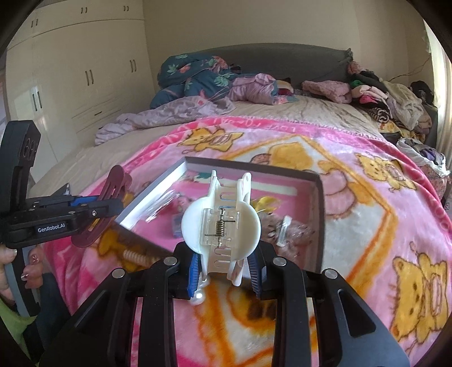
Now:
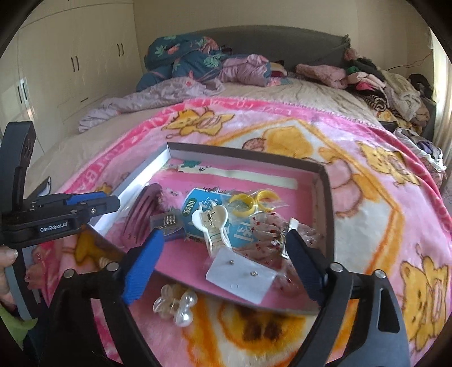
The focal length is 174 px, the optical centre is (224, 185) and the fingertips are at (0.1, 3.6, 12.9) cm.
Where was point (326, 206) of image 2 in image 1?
[320, 209]
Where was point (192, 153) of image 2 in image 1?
[206, 166]
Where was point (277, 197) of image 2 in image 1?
[279, 202]
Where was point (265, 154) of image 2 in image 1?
[270, 167]
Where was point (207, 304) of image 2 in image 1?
[218, 285]
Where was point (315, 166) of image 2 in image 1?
[313, 176]
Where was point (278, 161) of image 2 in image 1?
[280, 172]
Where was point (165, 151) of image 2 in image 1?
[182, 164]
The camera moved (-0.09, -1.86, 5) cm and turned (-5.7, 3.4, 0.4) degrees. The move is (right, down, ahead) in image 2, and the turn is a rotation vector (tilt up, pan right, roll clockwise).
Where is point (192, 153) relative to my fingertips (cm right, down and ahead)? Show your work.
Match in image 1: (206, 166)
Lens distortion: small
Without the rotation = (206, 166) rotated by (5.7, -3.4, -0.4) degrees = (195, 148)
Shift in y = 148 - 153 = -5 px, too small to triangulate
Depth by eye ≈ 33.0 cm
Right of the camera ≈ -6.3 cm
Down from the camera ≈ -6.2 cm
Offset = (right, down, depth) - fingertips = (-6.3, -6.2, 33.0) - (0.1, 3.6, 12.9) = (-6.4, -9.8, 20.1) cm
Between the fingers? no
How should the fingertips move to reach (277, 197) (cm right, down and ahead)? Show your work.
Match in image 1: (279, 202)
Lens distortion: small
Without the rotation = (279, 202) rotated by (5.7, -3.4, -0.4) degrees = (268, 184)
Shift in y = 184 - 197 = -13 px
Pixels from centre = 184 - 185 = -1 px
Depth = (focal length × move down - pixels from centre × move ahead) / shift = (174 × (-1.86) - (-1) × 5) / (-13) = (-323.64 - (-5)) / (-13) = -318.64 / (-13) = 24.5 cm
Right of the camera ≈ 7.7 cm
Down from the camera ≈ 1.8 cm
Offset = (right, down, depth) - fingertips = (7.7, 1.8, 24.5) - (0.1, 3.6, 12.9) = (7.6, -1.8, 11.6) cm
Between the fingers? no
